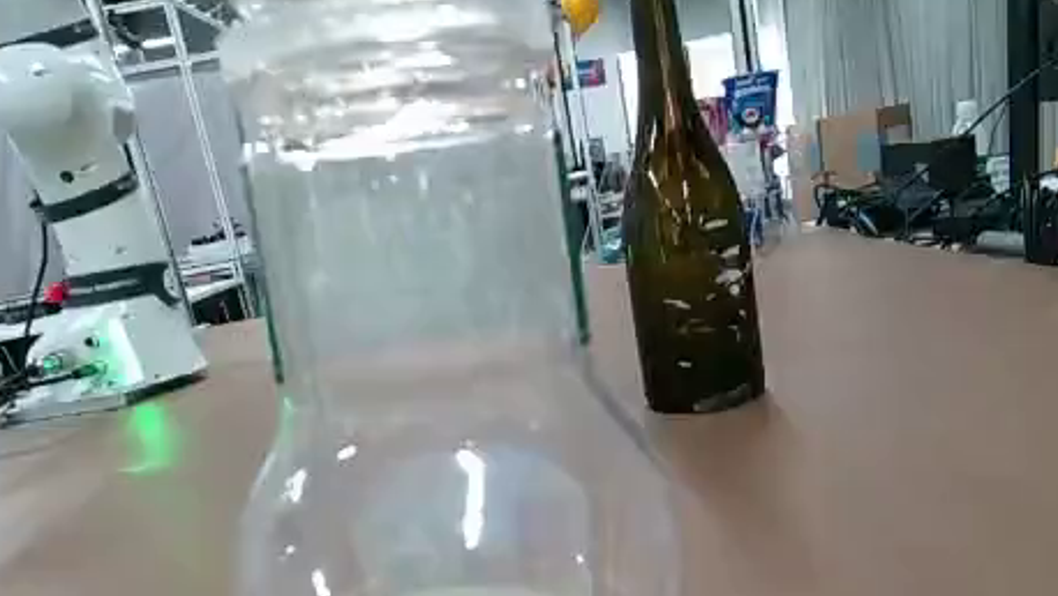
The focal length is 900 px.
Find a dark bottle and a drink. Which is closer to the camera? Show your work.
Dark bottle: pixel (691, 248), depth ≈ 58.0 cm
Drink: pixel (440, 474), depth ≈ 10.3 cm
Depths: 10.3 < 58.0
Closer to the camera: drink
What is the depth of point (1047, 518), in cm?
37.6
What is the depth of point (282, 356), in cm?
10.7
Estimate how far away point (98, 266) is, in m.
1.024
